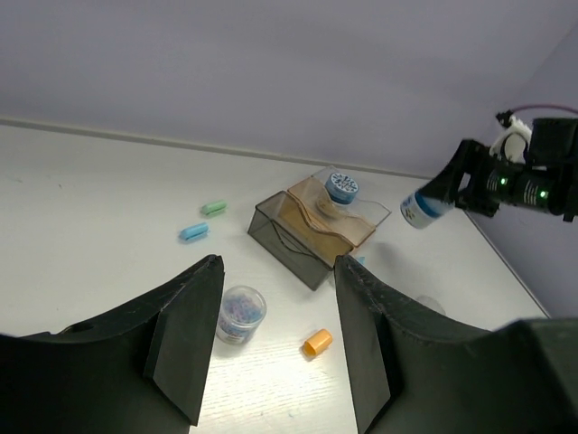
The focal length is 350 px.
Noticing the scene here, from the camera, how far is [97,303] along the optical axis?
43.3 cm

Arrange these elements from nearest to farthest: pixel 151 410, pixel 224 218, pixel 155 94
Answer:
pixel 151 410 → pixel 224 218 → pixel 155 94

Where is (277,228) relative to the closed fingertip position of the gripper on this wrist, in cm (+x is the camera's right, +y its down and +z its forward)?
(-1.6, -0.7, 41.6)

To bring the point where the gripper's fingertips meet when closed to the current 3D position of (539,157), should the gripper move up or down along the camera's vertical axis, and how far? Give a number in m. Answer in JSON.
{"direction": "up", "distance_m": 0.097}

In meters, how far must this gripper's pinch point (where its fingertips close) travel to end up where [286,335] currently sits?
0.376

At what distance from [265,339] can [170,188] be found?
0.310 meters

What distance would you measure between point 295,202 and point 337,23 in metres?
0.349

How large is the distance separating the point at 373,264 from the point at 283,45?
44.6 centimetres

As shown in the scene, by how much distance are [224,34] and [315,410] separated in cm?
61.4

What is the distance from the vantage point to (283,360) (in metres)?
0.469

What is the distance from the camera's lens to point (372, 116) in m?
0.845

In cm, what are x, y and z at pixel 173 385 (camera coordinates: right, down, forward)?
(-3.0, 4.2, 9.0)

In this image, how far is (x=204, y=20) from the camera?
595 millimetres

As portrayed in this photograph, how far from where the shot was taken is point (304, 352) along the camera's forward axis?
1.605ft

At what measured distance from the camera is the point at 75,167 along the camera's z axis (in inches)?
22.39

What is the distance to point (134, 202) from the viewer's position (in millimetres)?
562

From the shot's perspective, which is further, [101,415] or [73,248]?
[73,248]

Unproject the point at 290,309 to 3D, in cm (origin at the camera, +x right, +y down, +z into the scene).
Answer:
(-0.2, 13.1, 53.0)

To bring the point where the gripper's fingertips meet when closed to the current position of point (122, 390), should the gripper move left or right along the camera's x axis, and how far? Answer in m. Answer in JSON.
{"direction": "left", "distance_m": 0.025}

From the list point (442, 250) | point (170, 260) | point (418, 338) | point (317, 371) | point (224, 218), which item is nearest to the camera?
point (418, 338)

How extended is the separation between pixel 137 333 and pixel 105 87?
27.38 inches

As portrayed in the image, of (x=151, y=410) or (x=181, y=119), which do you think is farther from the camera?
(x=181, y=119)

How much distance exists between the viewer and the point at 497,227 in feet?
3.064

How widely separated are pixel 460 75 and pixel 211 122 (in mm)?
584

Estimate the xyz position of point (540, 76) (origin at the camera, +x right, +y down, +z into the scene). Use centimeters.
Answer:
(60.5, -35.4, 84.8)

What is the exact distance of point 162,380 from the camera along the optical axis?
8.2cm

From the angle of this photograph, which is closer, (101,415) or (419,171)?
(101,415)
